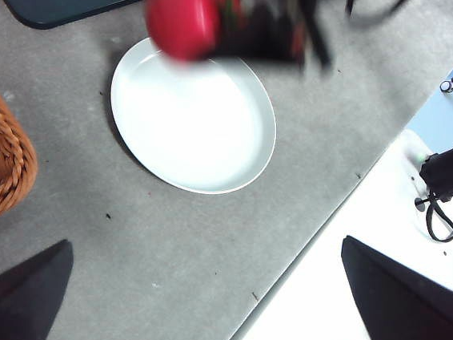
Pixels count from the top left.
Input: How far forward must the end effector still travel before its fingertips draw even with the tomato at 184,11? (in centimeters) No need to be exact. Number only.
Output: 12
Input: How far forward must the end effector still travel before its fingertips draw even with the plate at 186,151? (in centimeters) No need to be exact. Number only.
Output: 25
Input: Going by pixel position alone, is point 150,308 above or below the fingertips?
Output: Below.
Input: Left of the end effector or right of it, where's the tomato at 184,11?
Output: left
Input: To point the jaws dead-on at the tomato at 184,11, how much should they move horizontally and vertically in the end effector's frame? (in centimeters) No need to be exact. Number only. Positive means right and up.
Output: [-1, 8]
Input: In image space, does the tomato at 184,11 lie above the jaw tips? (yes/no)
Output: Yes.
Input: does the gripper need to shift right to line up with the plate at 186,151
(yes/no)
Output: No.
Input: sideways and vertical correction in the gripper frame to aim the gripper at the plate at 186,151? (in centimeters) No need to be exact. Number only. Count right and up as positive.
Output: [-2, -5]
